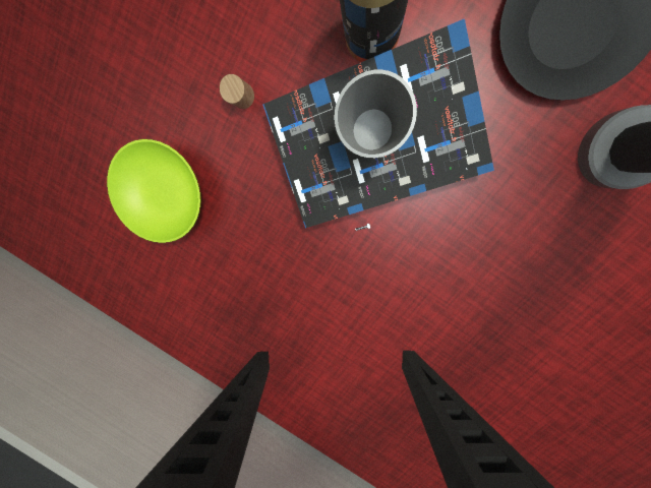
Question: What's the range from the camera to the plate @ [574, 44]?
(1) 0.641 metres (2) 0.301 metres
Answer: (2) 0.301 metres

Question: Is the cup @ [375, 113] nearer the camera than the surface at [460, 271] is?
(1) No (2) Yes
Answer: (2) Yes

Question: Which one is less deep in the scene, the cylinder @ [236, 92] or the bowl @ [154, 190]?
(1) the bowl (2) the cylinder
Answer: (2) the cylinder

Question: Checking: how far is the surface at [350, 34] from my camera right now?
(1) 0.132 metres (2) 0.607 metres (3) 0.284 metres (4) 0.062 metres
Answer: (3) 0.284 metres

